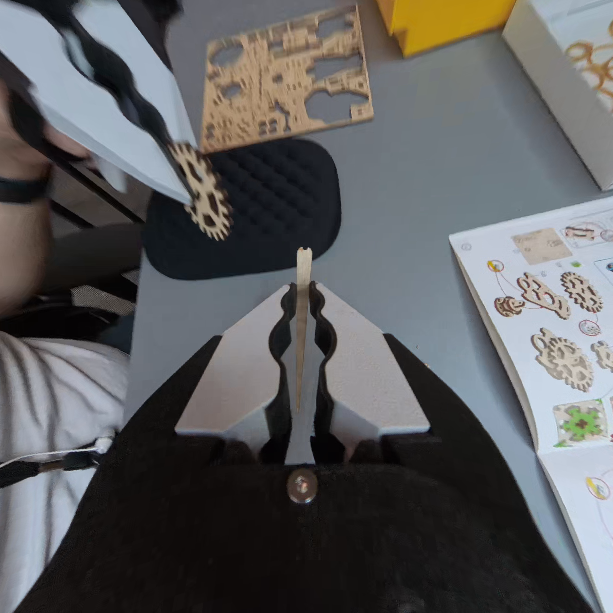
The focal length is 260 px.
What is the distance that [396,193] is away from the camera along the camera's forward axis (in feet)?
0.722

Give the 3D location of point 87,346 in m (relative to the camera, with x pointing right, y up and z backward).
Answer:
(-0.278, -0.051, -0.328)

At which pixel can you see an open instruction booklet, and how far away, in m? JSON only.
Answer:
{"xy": [547, 331], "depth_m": 0.159}

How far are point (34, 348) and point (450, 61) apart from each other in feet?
1.679

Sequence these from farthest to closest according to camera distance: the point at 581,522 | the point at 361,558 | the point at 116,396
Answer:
the point at 116,396 > the point at 581,522 > the point at 361,558

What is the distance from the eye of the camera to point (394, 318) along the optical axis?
0.633ft

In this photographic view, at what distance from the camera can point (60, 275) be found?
0.401m

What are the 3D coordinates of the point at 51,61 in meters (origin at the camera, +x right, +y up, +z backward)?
(-0.106, 0.102, -0.107)

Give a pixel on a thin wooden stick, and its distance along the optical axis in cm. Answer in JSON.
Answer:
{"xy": [302, 275], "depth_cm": 14.5}

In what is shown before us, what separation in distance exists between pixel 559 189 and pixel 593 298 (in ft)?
0.301

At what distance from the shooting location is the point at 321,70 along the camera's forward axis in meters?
0.273

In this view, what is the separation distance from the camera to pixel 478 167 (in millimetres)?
212

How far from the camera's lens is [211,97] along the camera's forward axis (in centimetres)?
29.2

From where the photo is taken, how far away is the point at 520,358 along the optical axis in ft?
0.513

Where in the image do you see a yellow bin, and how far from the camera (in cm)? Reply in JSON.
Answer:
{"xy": [441, 23], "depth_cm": 23.4}

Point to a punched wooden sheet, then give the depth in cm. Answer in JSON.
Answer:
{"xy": [285, 76], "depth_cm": 27.8}

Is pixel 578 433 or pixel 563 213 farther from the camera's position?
pixel 563 213

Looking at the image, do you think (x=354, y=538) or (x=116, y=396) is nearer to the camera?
(x=354, y=538)

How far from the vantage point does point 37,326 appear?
1.471 feet

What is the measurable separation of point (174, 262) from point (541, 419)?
11.02 inches

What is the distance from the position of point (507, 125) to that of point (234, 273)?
264mm

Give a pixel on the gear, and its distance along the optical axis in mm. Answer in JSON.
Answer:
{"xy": [207, 195], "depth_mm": 117}
